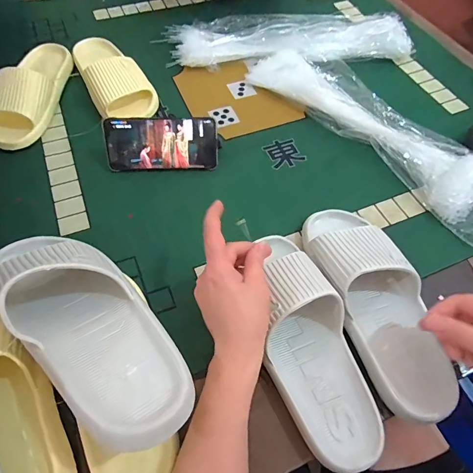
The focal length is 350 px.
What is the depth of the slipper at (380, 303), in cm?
40.2
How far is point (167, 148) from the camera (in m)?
0.515
